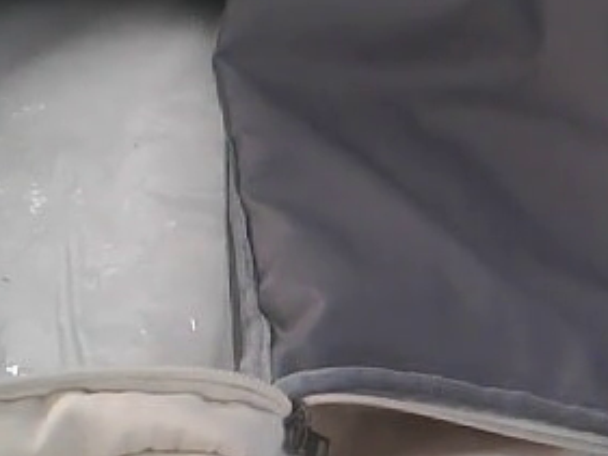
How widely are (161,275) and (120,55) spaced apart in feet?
0.408

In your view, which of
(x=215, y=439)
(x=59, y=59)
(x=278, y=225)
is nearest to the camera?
(x=215, y=439)

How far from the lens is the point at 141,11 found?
0.514 meters

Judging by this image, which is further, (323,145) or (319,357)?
(323,145)

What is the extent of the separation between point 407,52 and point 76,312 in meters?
0.180

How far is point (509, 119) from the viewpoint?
482 millimetres

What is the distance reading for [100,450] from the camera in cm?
28.7

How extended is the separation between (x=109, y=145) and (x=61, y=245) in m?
0.055

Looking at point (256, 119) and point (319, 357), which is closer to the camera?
point (319, 357)

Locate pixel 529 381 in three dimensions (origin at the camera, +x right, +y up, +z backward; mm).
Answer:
(75, -51, -351)

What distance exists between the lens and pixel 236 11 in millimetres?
455

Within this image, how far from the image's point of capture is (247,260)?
1.242 feet

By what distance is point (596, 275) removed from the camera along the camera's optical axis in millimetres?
453

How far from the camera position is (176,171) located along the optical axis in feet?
1.501

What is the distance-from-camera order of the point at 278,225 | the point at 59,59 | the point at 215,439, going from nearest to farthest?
1. the point at 215,439
2. the point at 278,225
3. the point at 59,59

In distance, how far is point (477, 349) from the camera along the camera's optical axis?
0.355 meters

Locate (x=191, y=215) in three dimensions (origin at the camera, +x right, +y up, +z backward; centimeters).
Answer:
(-4.6, 0.5, -44.4)

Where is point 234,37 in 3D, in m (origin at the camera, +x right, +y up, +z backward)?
(-0.028, 0.078, -0.450)

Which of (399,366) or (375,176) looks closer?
(399,366)

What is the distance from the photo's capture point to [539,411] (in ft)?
1.125

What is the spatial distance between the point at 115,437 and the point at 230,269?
0.117 meters

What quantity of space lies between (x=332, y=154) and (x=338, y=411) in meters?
0.119

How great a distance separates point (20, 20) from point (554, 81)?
24.7cm
